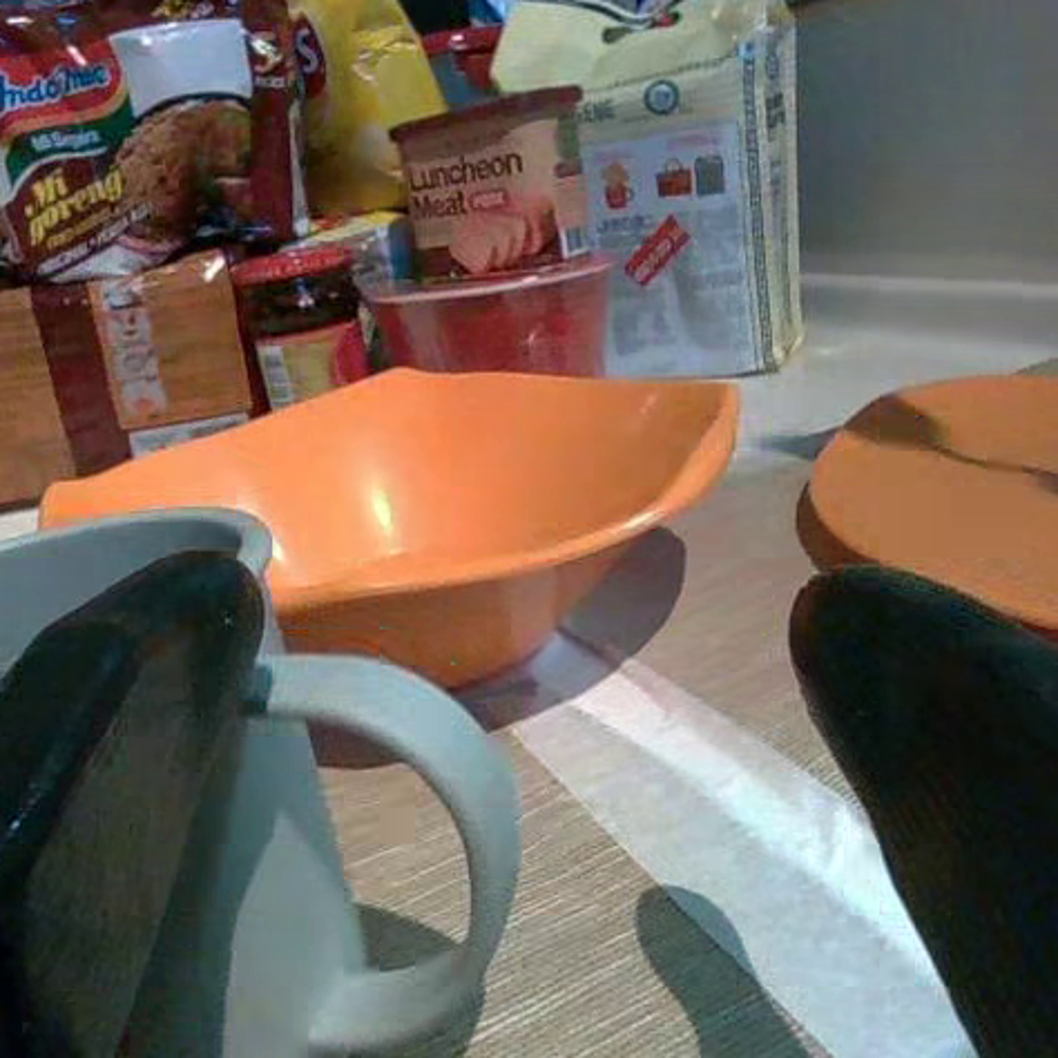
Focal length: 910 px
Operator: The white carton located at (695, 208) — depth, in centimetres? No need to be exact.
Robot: The depth is 48 cm.
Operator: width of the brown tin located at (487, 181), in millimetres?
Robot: Around 86 mm across.
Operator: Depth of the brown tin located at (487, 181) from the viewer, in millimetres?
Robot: That's 418 mm.
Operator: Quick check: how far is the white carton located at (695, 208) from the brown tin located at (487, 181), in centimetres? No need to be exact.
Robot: approx 13 cm
